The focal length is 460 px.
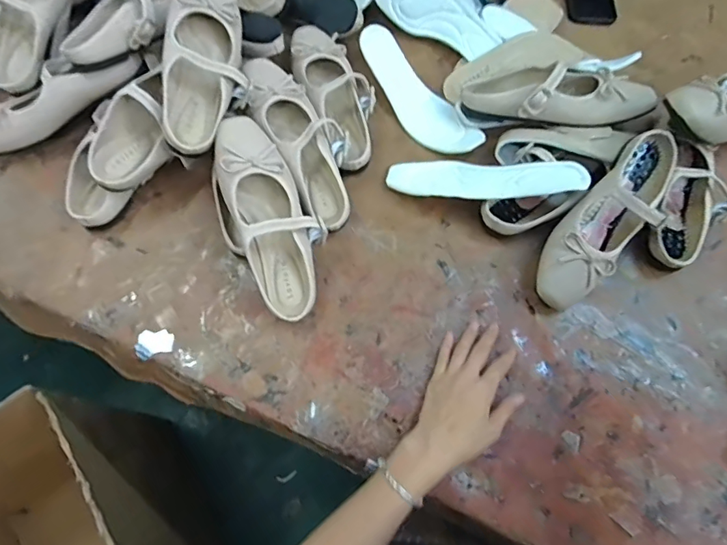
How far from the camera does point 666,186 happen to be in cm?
56.1

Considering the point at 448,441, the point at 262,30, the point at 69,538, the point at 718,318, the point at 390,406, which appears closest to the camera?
the point at 448,441

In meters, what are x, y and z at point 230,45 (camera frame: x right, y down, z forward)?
(-0.169, -0.289, 0.587)

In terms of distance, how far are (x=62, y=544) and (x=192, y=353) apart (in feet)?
2.783

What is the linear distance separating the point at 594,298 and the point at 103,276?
0.610 meters

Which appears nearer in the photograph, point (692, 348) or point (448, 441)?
point (448, 441)

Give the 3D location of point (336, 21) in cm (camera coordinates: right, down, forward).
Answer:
(-3.9, -36.8, 67.7)

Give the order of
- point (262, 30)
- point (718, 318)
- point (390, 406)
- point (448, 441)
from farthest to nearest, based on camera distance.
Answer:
point (262, 30)
point (718, 318)
point (390, 406)
point (448, 441)

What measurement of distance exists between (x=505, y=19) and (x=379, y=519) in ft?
2.241

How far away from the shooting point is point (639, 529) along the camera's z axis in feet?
1.546

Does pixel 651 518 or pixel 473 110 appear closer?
pixel 651 518

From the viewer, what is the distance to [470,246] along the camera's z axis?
59.2 centimetres

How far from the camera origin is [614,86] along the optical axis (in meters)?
0.599

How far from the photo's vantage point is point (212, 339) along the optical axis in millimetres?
546

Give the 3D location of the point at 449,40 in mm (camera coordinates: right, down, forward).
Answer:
(129, -348, 695)

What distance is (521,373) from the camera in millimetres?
534

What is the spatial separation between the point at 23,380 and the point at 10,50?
907mm

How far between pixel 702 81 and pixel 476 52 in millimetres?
291

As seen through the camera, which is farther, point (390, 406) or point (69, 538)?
point (69, 538)

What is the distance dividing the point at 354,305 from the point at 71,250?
364 millimetres

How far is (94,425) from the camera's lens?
791 mm

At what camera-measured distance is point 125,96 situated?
0.547m

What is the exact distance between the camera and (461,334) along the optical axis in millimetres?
548
